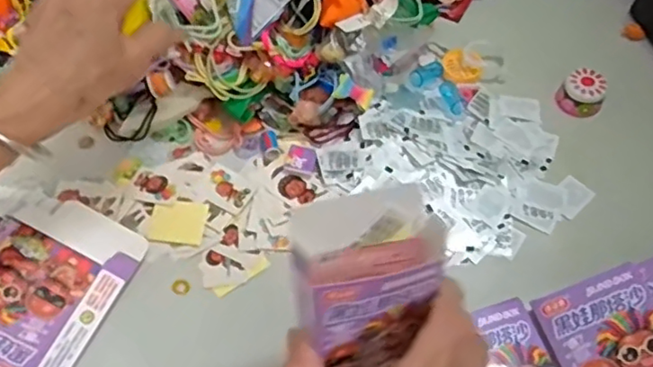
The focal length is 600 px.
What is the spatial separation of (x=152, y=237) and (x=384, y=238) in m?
0.206

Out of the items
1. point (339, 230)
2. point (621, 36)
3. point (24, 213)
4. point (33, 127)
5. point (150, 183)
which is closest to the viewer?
point (339, 230)

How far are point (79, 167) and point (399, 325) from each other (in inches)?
11.54

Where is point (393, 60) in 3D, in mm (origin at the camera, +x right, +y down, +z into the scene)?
(57, -104, 507)

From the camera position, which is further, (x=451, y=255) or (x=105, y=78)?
(x=451, y=255)

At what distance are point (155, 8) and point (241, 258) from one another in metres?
0.194

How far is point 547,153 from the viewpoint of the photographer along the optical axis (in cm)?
45.8

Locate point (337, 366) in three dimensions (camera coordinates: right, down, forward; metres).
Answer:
(0.006, 0.092, 0.303)

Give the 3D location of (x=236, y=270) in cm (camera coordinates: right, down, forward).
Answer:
(-6.2, 6.0, 41.2)

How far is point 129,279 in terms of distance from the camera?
40.7cm

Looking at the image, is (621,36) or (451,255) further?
(621,36)

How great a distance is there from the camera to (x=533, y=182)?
44.3cm

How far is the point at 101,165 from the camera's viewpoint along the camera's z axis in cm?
46.4

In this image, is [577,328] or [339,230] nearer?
[339,230]

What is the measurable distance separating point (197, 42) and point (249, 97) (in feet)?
0.180

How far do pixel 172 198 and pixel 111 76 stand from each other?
12.1 cm

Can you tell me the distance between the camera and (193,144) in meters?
0.468

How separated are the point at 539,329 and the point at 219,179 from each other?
9.56 inches

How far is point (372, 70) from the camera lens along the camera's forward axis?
0.476 meters

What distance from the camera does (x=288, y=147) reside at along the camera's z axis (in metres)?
0.457

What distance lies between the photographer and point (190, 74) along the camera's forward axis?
449 mm

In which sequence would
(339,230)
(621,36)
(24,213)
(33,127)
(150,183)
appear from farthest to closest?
(621,36)
(150,183)
(24,213)
(33,127)
(339,230)

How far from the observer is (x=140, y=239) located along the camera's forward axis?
1.375ft
